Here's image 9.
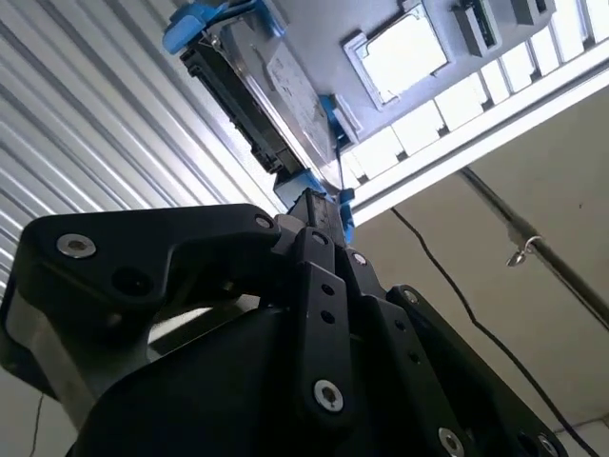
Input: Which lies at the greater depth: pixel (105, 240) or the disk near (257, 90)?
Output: The disk near (257, 90) is further.
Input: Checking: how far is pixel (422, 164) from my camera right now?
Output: 34.3 centimetres.
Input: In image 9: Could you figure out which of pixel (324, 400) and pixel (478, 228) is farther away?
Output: Farther: pixel (478, 228)
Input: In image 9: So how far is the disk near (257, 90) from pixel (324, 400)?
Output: About 13.4 centimetres, straight-line.
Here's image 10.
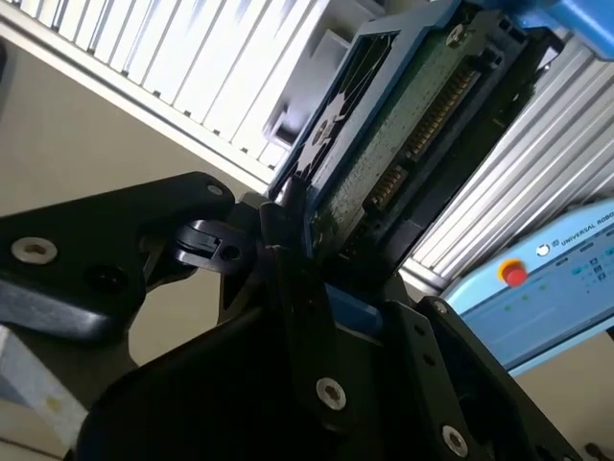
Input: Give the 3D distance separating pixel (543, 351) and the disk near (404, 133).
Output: It's about 63.1 centimetres.
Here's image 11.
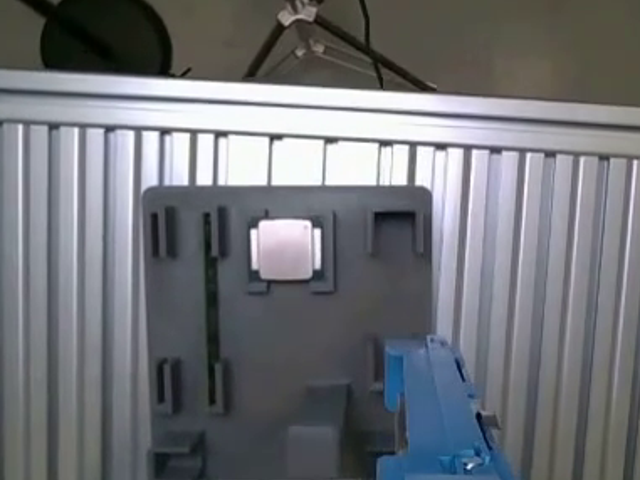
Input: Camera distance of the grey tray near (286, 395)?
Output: It's about 47.7 centimetres away.
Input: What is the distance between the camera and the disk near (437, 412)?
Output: Estimated at 17.4 centimetres.
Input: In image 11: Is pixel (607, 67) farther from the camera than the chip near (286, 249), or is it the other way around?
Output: Farther: pixel (607, 67)
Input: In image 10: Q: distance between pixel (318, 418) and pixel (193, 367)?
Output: I'd say 2.4 centimetres.
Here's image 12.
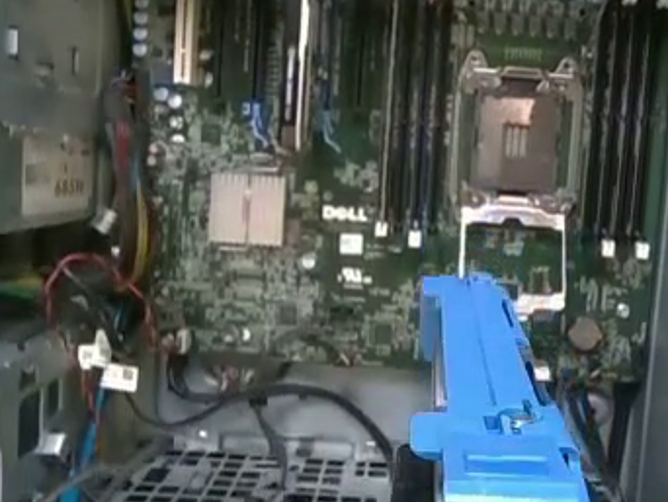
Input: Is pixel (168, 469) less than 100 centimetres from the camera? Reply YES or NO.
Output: YES.
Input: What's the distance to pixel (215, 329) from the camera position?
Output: Close to 49.2 centimetres.
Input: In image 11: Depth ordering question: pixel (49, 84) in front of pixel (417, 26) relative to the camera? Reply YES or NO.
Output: YES.
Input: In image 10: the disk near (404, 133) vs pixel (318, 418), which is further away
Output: The disk near (404, 133) is farther.
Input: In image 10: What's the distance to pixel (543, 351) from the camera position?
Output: About 58.8 centimetres from the camera.
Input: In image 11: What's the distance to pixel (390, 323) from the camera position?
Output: That's 47.2 centimetres.
